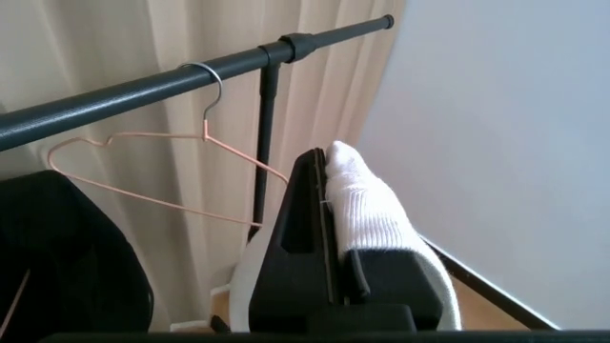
- The spot at pixel (523, 262) vs the spot at pixel (128, 54): how much deeper into the scene is the first?
(a) 44.9 cm (b) 84.5 cm
- (b) 84.5 cm
- How much is the distance from the spot at pixel (209, 195) to the spot at pixel (45, 157)?
(a) 30.1 cm (b) 47.7 cm
- (b) 47.7 cm
- What's the z-distance of the spot at pixel (386, 131) from the camera?
(a) 149.1 cm (b) 95.8 cm (c) 232.1 cm (d) 361.1 cm
- (a) 149.1 cm
- Which one is closer to the lens, the spot at pixel (209, 195) or the spot at pixel (454, 86), in this image?
(a) the spot at pixel (209, 195) (b) the spot at pixel (454, 86)
- (a) the spot at pixel (209, 195)
- At what distance from the camera does the spot at pixel (45, 157) appear?
(a) 103.1 cm (b) 49.8 cm (c) 213.5 cm
- (b) 49.8 cm
- depth of the spot at pixel (546, 69)
(a) 182.1 cm (b) 99.1 cm
- (b) 99.1 cm
- Give me the direct distance from the spot at pixel (386, 131) to the spot at pixel (128, 54).
(a) 55.3 cm (b) 81.5 cm (c) 120.2 cm (d) 177.3 cm
- (c) 120.2 cm
- Kindly provide the distance between the spot at pixel (454, 86) and the spot at pixel (523, 262).
(a) 42.7 cm (b) 21.7 cm (c) 84.0 cm (d) 165.4 cm
- (c) 84.0 cm
